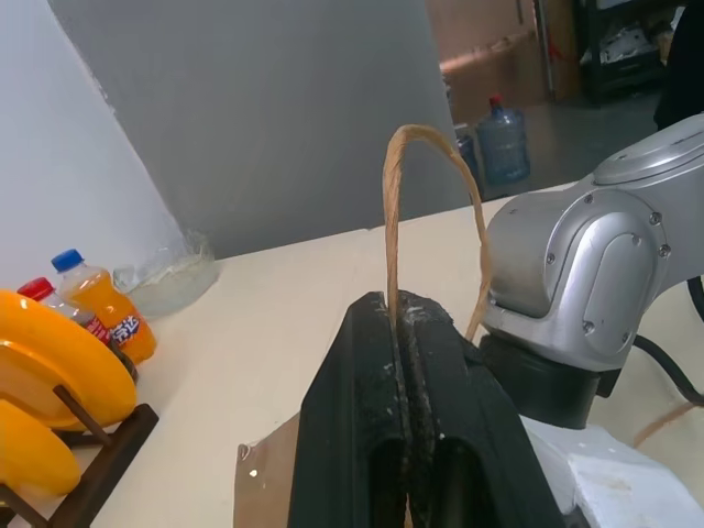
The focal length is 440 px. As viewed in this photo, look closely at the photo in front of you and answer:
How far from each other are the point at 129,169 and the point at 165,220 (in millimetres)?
115

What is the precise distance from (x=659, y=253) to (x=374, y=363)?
0.16m

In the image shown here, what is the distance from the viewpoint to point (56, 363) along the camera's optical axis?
35.1cm

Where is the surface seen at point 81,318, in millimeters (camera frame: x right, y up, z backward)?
(-289, -56, -463)

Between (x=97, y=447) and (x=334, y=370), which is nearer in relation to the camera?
(x=334, y=370)

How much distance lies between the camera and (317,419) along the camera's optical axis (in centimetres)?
6.4

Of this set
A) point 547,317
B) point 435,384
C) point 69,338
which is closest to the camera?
point 435,384

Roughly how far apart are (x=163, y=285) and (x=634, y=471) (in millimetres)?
624

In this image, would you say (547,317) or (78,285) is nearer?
(547,317)

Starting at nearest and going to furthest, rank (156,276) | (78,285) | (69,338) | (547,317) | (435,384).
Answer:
(435,384) < (547,317) < (69,338) < (78,285) < (156,276)

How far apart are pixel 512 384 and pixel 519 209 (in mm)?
75

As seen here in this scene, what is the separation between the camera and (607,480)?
0.14 m

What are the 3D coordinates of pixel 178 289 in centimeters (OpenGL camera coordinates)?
(-25.8, -3.5, -65.0)

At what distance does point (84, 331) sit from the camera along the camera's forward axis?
1.184 ft

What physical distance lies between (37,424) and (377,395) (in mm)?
336

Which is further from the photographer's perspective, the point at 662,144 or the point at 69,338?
the point at 69,338

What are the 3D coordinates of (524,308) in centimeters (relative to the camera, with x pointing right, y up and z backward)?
(7.0, -1.7, -17.6)

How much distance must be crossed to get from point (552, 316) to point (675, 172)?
77 millimetres

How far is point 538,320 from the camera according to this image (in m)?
0.17

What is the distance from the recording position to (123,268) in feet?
2.29

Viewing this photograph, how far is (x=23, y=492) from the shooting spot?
31.8 centimetres

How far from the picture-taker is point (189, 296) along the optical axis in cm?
65.4

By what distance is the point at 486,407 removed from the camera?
6.2 centimetres
